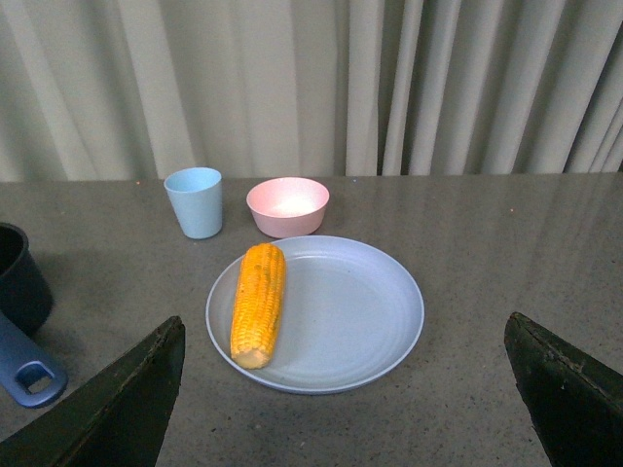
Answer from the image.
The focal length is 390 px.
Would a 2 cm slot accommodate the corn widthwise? nope
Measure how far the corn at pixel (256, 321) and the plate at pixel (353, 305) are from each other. about 12 cm
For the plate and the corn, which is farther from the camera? the plate
